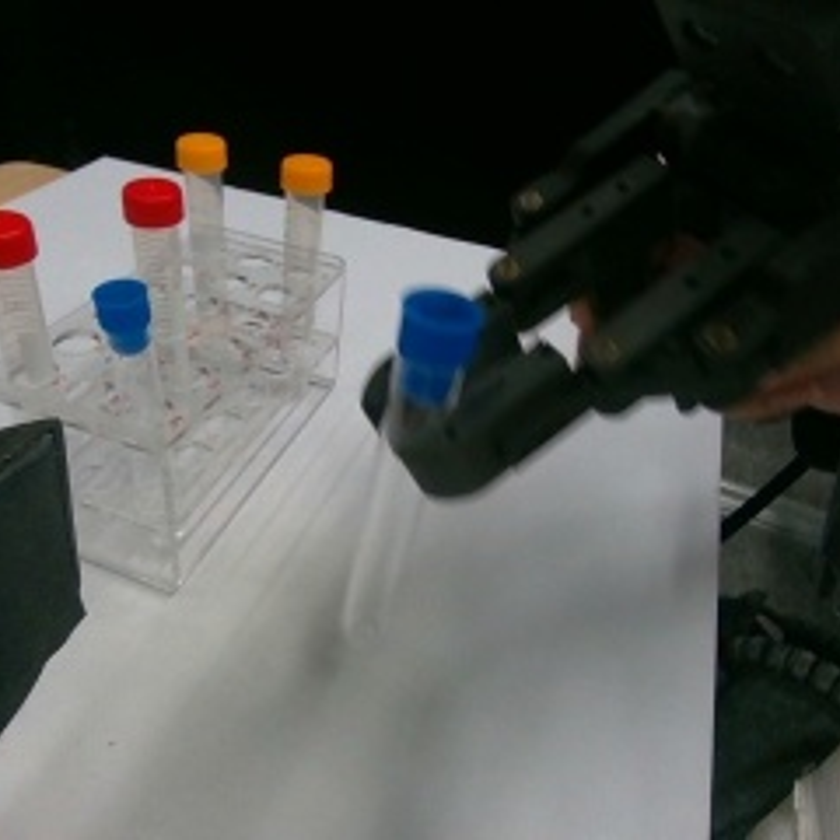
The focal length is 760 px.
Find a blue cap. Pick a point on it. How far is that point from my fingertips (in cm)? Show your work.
Where the fingertips would meet: pixel (439, 471), depth ≈ 11.4 cm
Blue cap: pixel (442, 316), depth ≈ 15.2 cm
Forward = object depth - fingertip depth = 15.2 - 11.4 = 3.8 cm
Right of the fingertips ≈ 0.4 cm
Down from the fingertips ≈ -2.8 cm
Straight-line distance = √(forward² + right² + down²) = √(3.8² + 0.4² + (-2.8)²) = 4.7 cm
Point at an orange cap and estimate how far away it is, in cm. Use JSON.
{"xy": [306, 166], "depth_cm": 32.1}
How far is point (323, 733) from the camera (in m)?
0.246
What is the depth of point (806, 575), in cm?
114.9
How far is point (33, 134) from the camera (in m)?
1.386
